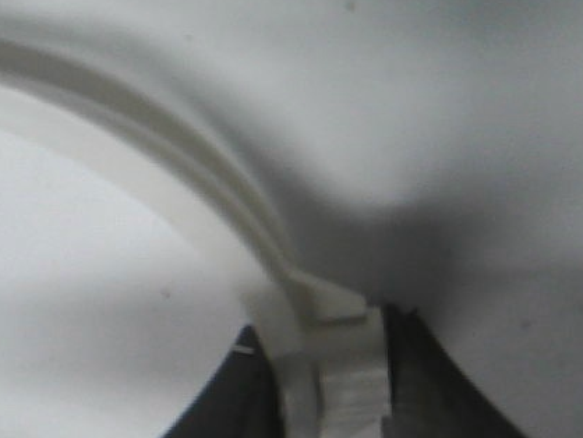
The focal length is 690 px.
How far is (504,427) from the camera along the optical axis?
0.08 metres

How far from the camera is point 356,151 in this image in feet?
0.37

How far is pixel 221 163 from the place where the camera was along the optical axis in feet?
0.38

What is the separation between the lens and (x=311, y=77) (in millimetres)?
109

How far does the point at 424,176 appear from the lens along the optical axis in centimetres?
11.3

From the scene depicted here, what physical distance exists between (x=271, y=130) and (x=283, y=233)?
18 millimetres

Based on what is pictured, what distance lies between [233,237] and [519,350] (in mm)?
58

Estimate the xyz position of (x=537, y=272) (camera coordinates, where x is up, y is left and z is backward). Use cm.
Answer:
(-0.9, -4.2, -11.7)

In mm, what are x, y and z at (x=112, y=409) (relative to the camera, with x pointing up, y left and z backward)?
(-37, 35, -140)

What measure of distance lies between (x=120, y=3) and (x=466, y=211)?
0.07m

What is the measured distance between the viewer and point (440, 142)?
0.11 meters

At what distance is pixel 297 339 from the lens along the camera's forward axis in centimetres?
10.4

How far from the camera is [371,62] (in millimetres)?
107

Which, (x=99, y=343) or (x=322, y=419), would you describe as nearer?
(x=322, y=419)

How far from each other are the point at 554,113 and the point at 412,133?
2.2cm

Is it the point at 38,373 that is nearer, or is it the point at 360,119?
the point at 360,119

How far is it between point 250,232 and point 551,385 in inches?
2.51

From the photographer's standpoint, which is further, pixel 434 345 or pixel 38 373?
pixel 38 373

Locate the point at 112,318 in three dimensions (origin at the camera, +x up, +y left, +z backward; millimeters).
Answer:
(-19, 34, -132)

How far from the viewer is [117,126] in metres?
0.10

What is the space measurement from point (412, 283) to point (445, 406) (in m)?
0.04
